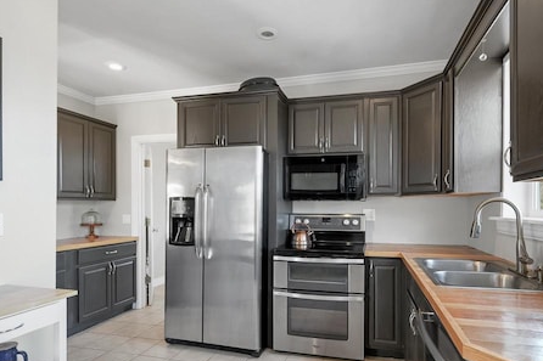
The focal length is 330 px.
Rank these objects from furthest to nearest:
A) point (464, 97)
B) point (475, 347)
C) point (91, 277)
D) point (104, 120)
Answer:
point (104, 120)
point (91, 277)
point (464, 97)
point (475, 347)

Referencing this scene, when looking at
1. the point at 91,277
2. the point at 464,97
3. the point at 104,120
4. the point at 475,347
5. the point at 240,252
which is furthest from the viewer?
the point at 104,120

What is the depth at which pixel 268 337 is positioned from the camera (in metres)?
2.80

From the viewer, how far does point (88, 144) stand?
12.6 feet

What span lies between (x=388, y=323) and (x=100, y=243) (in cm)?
295

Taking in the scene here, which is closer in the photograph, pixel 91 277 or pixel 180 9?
pixel 180 9

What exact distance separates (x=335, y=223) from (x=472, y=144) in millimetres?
1420

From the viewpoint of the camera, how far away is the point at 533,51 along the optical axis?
1.15 meters

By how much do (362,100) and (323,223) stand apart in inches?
48.9

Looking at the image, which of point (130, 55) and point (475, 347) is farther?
point (130, 55)

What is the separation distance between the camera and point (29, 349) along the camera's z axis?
5.50ft

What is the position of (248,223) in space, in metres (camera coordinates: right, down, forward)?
(-0.18, 0.37, 2.75)

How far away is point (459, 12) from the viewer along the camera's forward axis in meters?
2.39

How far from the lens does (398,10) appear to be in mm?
2373

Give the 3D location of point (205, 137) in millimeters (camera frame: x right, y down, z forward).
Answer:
(-639, -401, 3300)

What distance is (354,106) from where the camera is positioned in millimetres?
3135

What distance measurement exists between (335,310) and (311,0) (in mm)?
2310

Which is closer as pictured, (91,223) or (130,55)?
(130,55)

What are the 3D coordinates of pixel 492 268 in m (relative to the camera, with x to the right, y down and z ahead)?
(1.38, 0.55, 1.93)

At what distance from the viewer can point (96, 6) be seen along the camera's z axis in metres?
2.44

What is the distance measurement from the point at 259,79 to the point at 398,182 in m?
1.64

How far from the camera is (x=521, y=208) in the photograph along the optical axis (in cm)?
213

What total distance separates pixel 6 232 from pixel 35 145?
1.63ft
